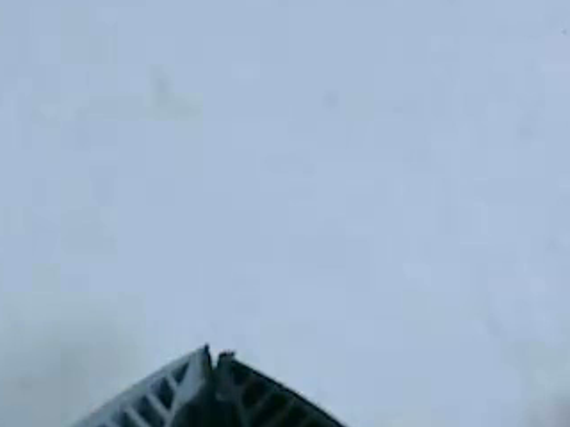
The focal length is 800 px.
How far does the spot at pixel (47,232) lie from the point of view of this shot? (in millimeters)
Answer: about 167 mm
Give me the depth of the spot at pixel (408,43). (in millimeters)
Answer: about 183 mm
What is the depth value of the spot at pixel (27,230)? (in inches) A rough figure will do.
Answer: about 7 in
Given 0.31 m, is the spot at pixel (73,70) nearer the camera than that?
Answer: yes
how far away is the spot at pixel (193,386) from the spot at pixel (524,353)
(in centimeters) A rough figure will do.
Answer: about 8 cm
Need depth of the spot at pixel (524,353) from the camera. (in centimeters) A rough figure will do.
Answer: about 16 cm
